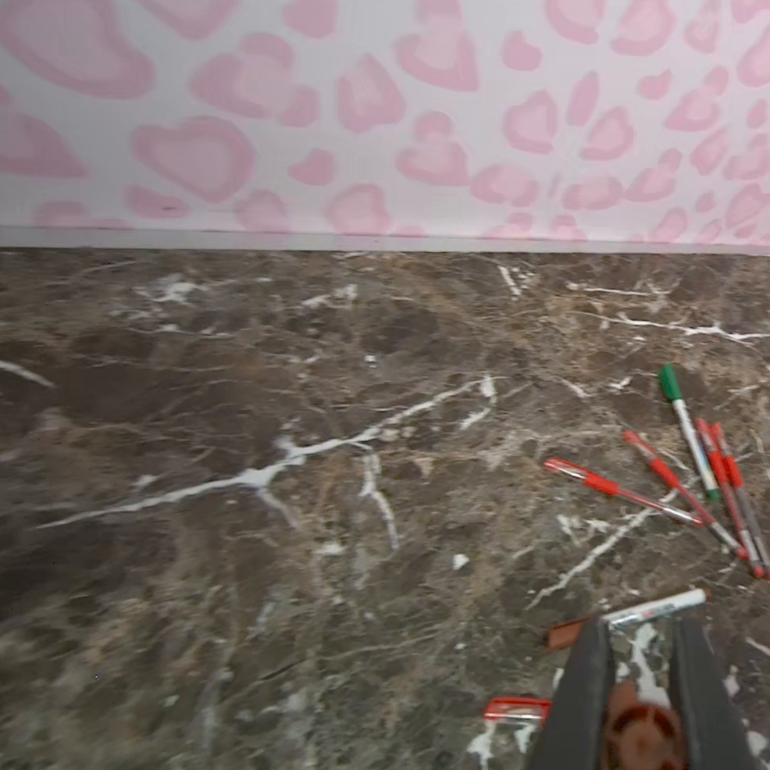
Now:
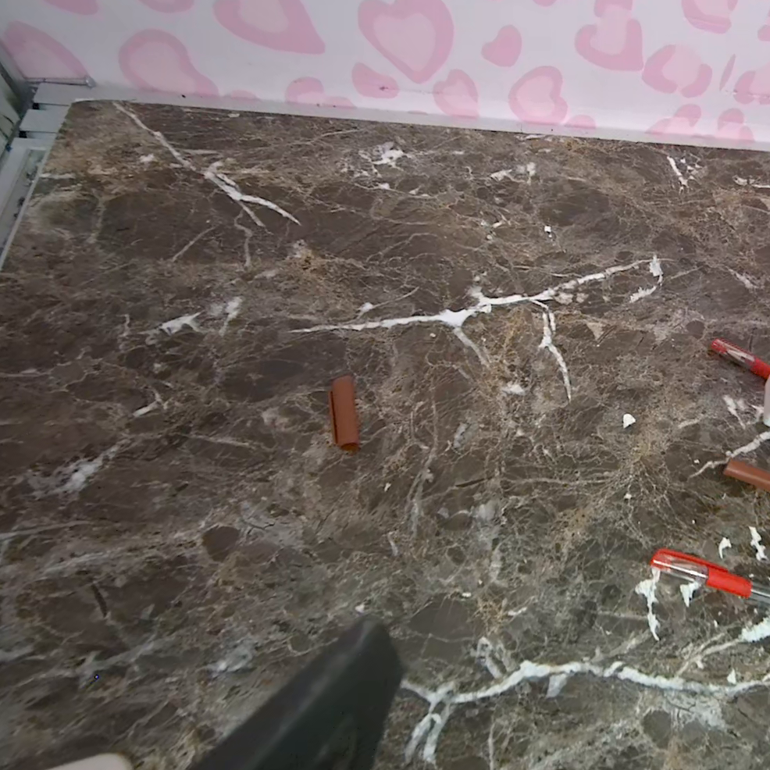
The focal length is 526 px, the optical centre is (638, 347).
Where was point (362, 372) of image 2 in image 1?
[138, 564]
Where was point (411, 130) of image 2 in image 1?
[206, 257]
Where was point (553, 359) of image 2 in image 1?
[376, 507]
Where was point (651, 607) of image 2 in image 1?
[486, 765]
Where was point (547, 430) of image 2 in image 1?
[370, 590]
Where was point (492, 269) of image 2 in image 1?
[305, 412]
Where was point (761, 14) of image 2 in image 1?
[581, 139]
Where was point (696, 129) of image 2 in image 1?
[529, 232]
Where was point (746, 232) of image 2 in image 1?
[578, 339]
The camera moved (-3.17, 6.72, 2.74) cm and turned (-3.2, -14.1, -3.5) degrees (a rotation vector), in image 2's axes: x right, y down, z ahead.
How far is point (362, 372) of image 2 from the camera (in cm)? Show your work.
Same point in image 1: (138, 564)
Lens distortion: small, but non-square pixels can throw off triangulation
Depth ≈ 34.2 cm
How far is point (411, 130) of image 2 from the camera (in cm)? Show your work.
Same point in image 1: (206, 257)
Lens distortion: small, but non-square pixels can throw off triangulation
Depth ≈ 46.4 cm
